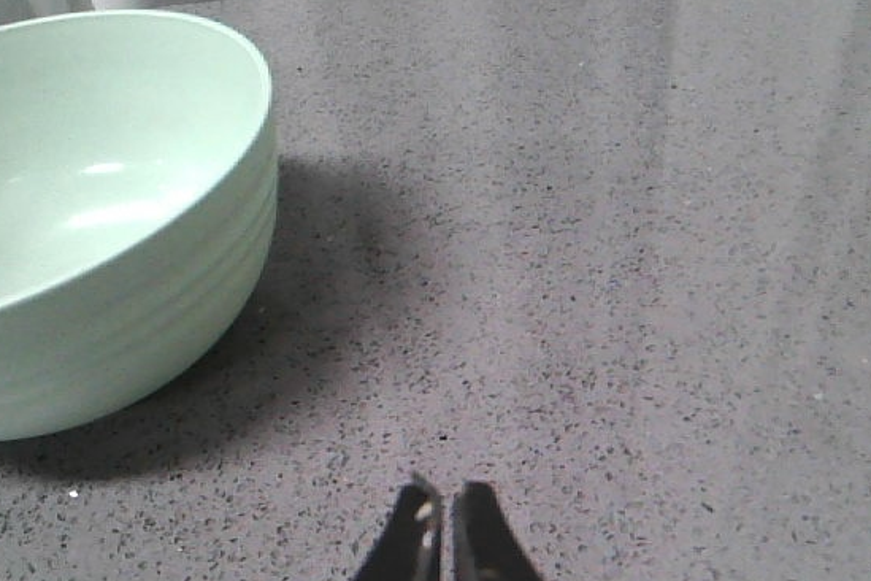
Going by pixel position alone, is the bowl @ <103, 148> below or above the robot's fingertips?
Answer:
above
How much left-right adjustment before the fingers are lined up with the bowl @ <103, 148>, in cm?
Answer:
14.9 to the left
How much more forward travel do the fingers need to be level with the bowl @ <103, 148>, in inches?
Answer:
10.3
